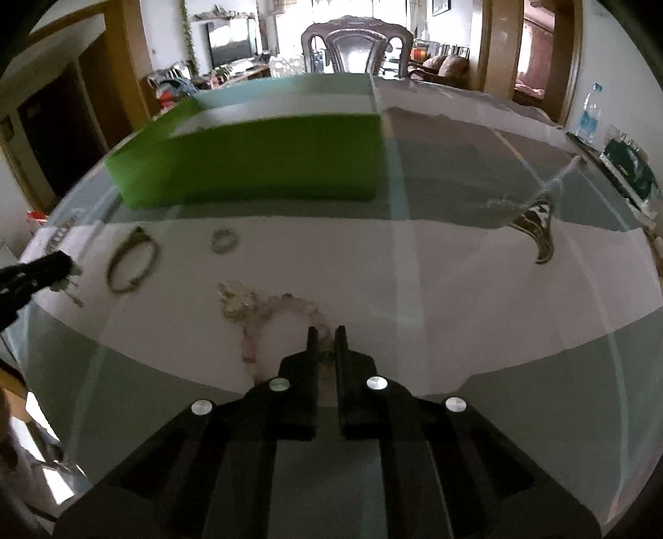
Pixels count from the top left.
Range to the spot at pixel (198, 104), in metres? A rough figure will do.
~0.31 metres
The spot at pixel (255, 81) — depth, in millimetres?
~286 millimetres
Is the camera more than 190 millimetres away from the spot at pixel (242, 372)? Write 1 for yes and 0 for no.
0
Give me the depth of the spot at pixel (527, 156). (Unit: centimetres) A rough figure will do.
~28 centimetres
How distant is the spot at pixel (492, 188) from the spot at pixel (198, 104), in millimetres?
~429 millimetres
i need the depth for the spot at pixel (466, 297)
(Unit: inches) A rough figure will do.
~6 inches
